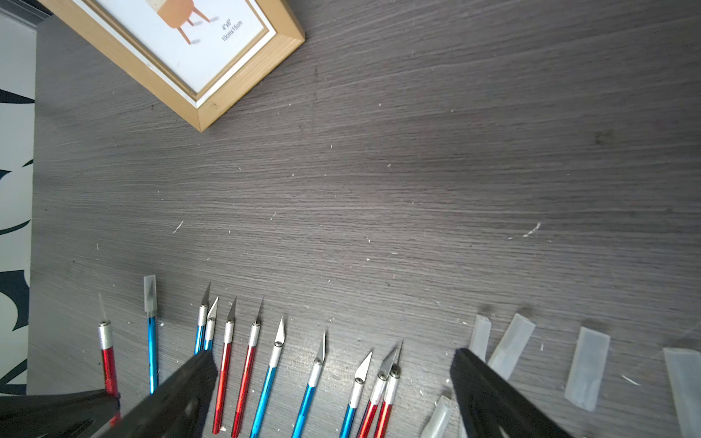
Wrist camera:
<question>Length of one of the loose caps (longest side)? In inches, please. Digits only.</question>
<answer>1.8</answer>
